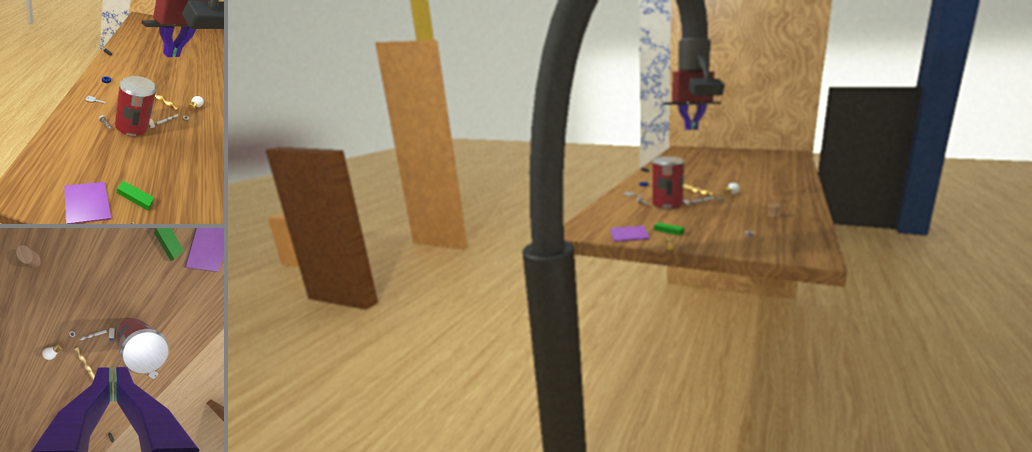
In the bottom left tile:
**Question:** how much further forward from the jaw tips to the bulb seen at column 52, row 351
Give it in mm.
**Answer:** 149 millimeters

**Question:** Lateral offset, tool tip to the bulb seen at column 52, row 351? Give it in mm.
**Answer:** 133 millimeters left

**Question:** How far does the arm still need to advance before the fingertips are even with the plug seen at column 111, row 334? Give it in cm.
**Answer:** 17.0 centimeters

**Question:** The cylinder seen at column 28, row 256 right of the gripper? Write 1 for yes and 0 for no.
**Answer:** 0

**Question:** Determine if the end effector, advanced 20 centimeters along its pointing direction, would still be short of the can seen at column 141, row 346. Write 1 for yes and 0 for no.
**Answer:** 0

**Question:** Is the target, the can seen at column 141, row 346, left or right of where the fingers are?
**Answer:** right

